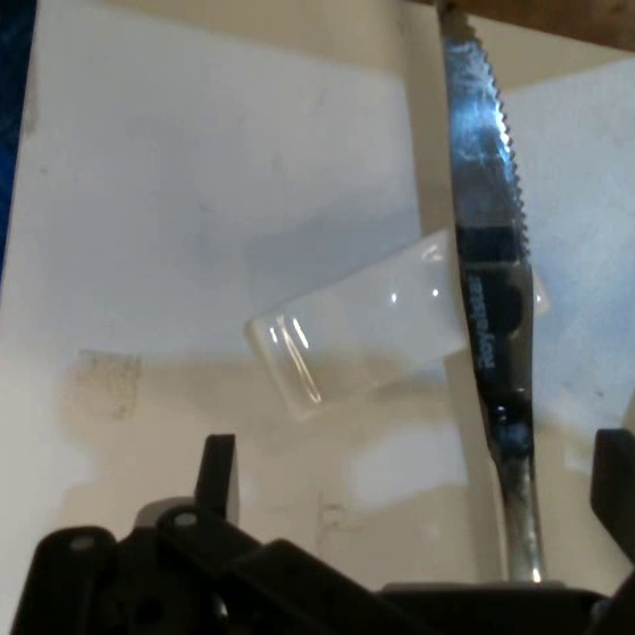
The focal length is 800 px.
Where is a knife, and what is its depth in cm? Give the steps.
Position in the image: (495, 304)
Opposite edges: (462, 295), (532, 287)
Size in the image = √((532 − 462)² + (295 − 287)²) = 70 px
Physical size ≈ 1.8 cm
Distance from the camera = focal length × physical size / size in the image = 800 × 1.8 / 70 = 20.6 cm
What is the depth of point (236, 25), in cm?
23.5
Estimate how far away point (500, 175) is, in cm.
20.9
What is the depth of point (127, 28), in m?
0.24
